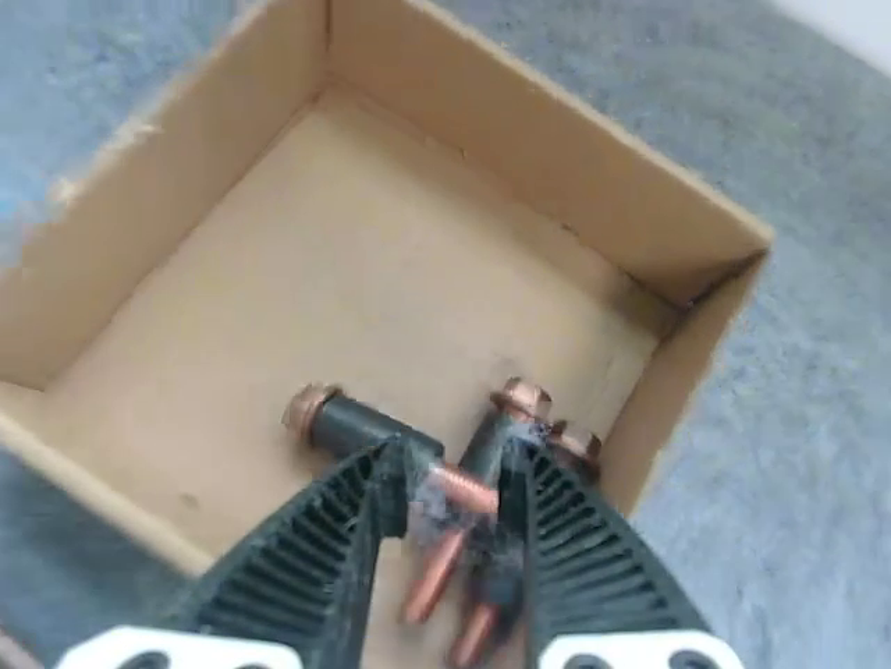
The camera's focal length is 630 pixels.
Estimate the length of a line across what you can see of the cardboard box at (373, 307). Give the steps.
True size ≈ 15.2 cm
Edge pixels: (195, 572), (533, 72)
Apparent size = √((533 − 195)² + (572 − 72)²) = 604 px
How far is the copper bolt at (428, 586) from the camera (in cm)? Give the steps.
True size ≈ 2.9 cm
Edge pixels: (410, 623), (457, 529)
Apparent size = √((457 − 410)² + (623 − 529)²) = 105 px
Distance from the camera = focal length × true size / apparent size = 630 × 2.9 / 105 = 17.4 cm
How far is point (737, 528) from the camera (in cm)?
20.1
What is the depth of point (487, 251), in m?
0.216
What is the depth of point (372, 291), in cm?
20.6
